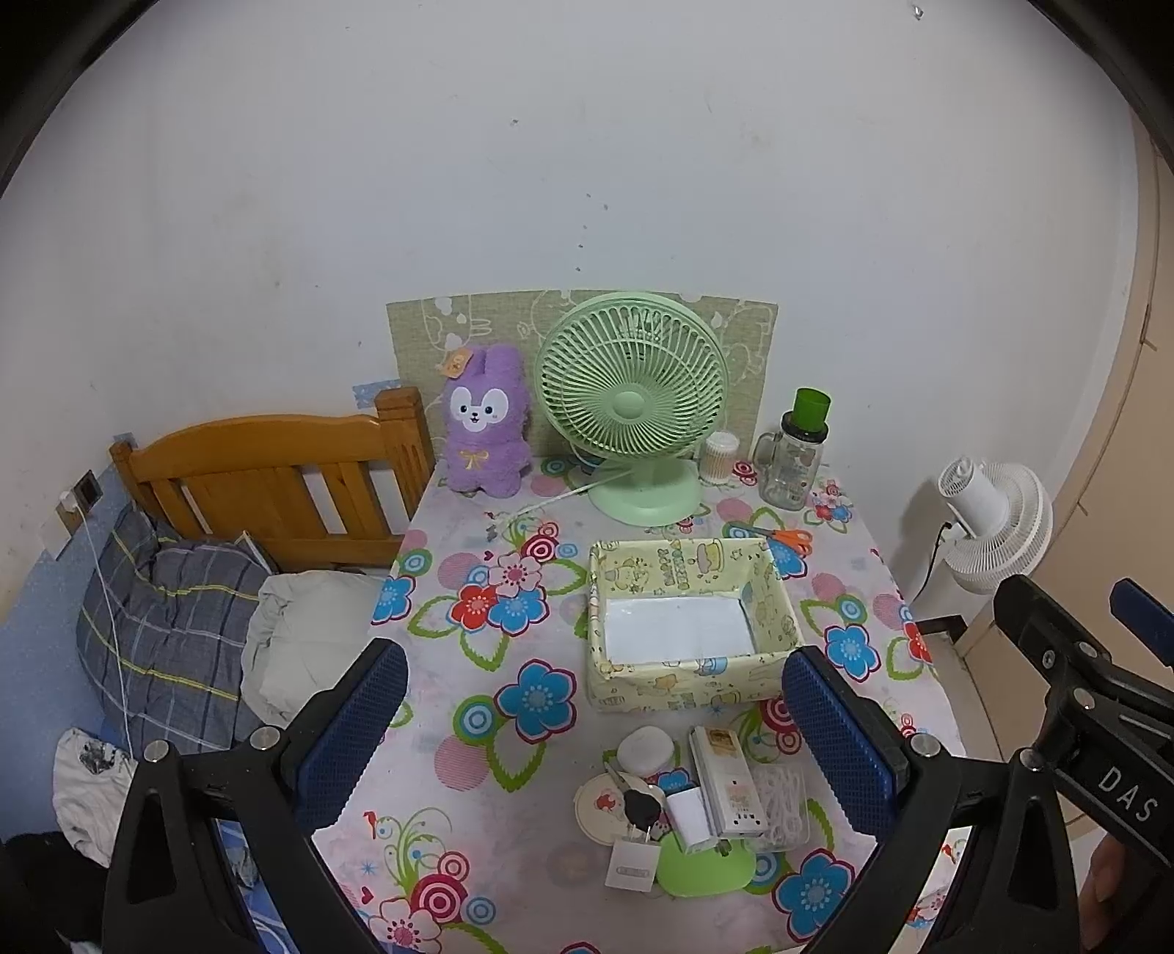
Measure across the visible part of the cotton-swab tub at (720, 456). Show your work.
Actual size ≈ 8.7 cm
Edge pixels: (709, 483), (726, 431)
Size in pixels = √((726 - 709)² + (483 - 431)²) = 55 px
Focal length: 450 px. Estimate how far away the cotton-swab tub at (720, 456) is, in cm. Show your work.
Depth = focal length × actual size / size in pixels = 450 × 8.7 / 55 = 71.2 cm
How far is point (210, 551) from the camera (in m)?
0.745
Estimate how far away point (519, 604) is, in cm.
52.9
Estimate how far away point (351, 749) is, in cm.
7.5
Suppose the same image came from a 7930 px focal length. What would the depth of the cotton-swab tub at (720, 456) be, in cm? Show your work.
Depth = focal length × actual size / size in pixels = 7930 × 8.7 / 55 = 1254.4 cm
